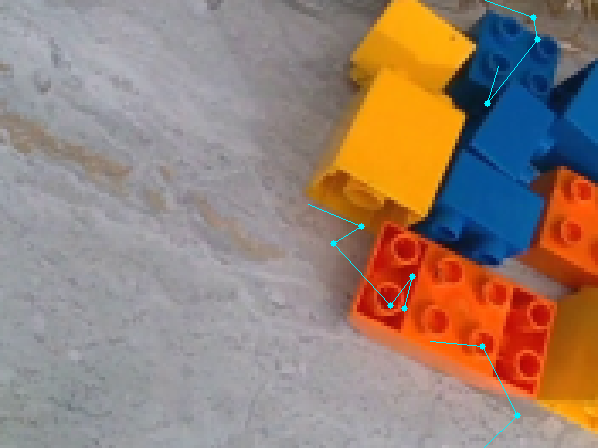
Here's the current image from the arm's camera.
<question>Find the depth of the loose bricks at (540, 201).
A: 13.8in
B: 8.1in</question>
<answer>B: 8.1in</answer>
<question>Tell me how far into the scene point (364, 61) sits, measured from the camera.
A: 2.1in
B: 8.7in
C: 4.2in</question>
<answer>B: 8.7in</answer>
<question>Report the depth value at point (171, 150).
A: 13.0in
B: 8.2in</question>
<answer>B: 8.2in</answer>
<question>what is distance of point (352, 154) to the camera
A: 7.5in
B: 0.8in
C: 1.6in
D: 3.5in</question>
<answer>A: 7.5in</answer>
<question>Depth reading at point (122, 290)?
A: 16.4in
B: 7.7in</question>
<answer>B: 7.7in</answer>
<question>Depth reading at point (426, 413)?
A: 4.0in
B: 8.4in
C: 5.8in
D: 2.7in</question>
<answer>B: 8.4in</answer>
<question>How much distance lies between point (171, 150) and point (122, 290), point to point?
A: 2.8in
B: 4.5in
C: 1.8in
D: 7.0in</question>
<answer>C: 1.8in</answer>
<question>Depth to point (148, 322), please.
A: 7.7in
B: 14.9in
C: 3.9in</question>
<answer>A: 7.7in</answer>
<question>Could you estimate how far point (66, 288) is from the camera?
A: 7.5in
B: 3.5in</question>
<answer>A: 7.5in</answer>
